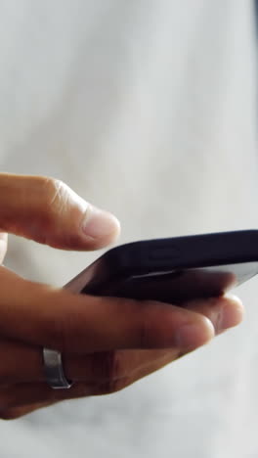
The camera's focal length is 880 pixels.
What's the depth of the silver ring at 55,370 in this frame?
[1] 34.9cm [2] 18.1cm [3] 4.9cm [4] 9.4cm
[1] 34.9cm
